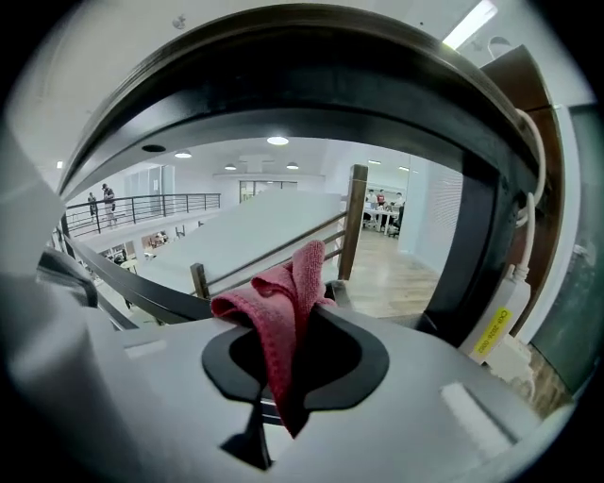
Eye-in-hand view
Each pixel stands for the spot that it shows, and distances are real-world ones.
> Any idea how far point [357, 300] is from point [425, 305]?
Roughly 0.689 metres
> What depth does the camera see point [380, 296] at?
Roughly 1.164 metres
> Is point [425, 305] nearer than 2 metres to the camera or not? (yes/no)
Yes
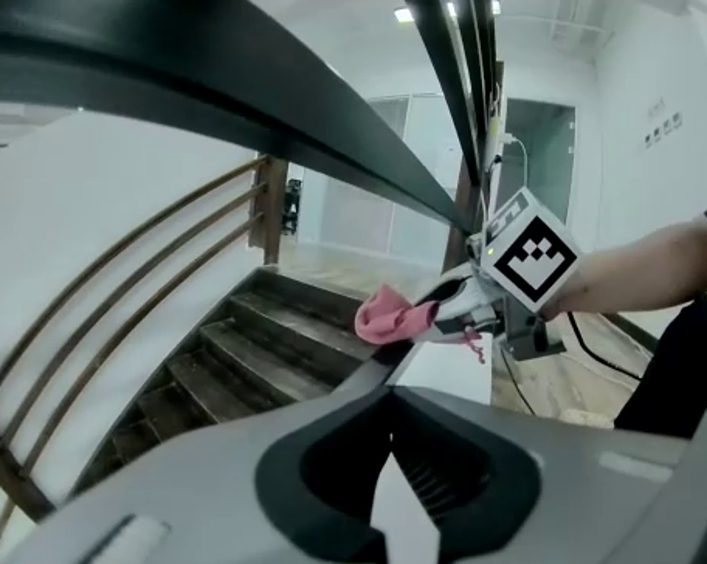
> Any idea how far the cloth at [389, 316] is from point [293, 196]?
Roughly 4.209 metres
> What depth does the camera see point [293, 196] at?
Roughly 3.984 metres
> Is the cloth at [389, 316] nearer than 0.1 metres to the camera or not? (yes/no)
No
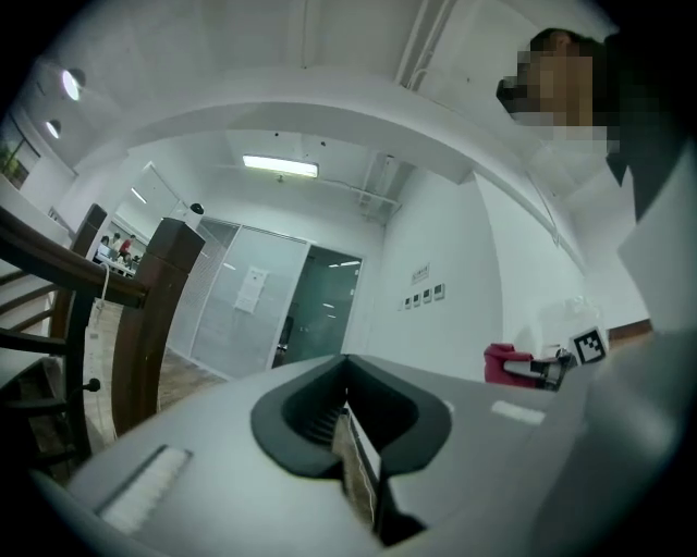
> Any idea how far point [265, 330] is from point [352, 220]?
Roughly 2.064 metres
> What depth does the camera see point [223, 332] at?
Roughly 1.793 metres
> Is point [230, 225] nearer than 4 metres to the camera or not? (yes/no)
Yes
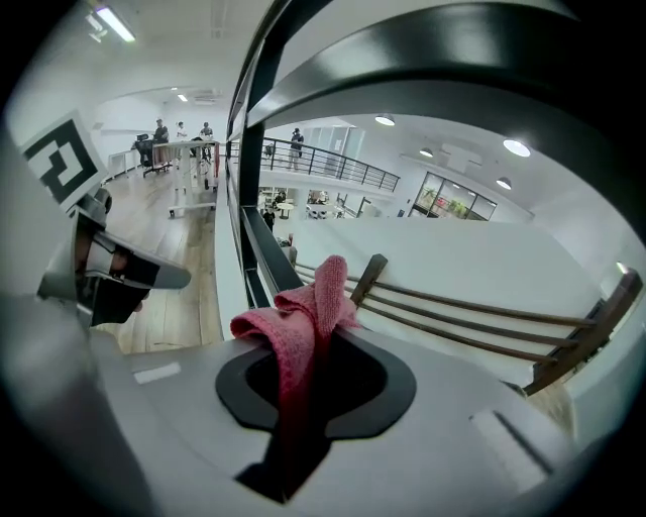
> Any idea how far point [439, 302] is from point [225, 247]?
Roughly 1.669 metres
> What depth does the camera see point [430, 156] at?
Roughly 3.923 metres
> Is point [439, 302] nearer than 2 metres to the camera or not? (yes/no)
Yes
